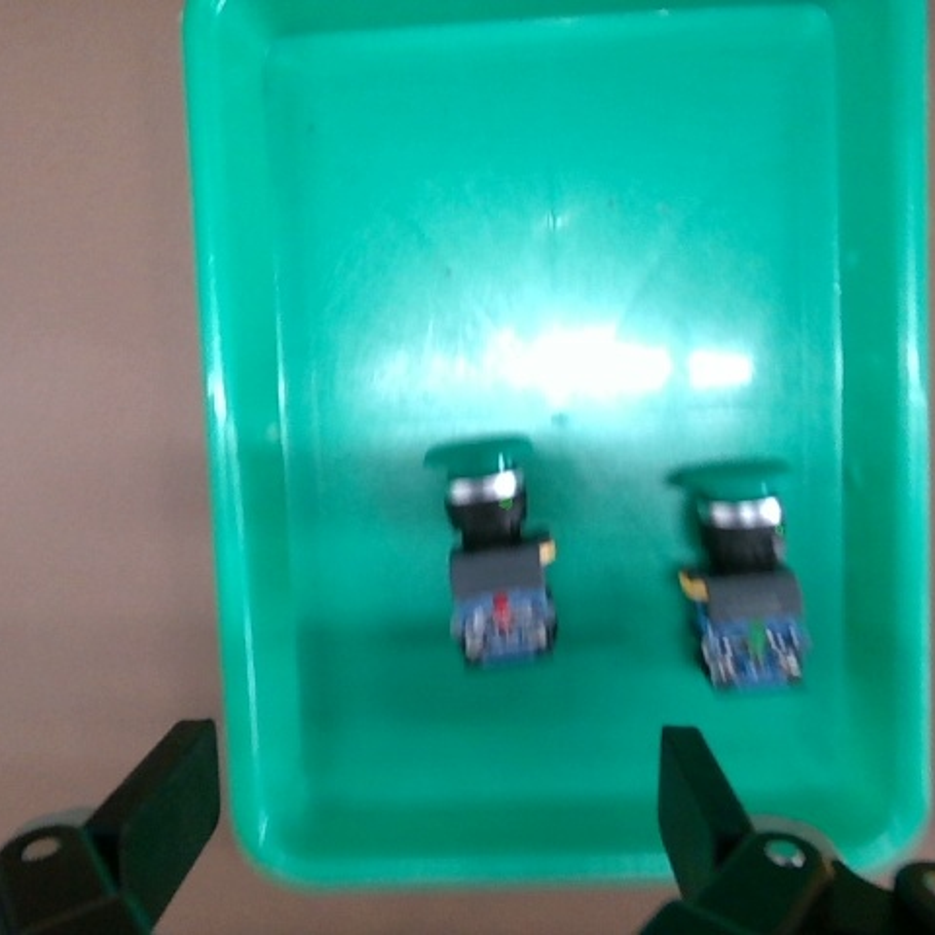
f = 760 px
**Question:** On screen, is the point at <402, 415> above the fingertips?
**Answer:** Yes.

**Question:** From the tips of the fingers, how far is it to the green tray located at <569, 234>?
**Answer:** It's 7.6 inches.

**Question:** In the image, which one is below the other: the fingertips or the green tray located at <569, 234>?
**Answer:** In the image, the fingertips are below the green tray located at <569, 234>.

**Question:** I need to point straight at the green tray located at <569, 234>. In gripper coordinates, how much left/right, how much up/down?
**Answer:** Shift 1.6 inches to the right and 5.3 inches up.

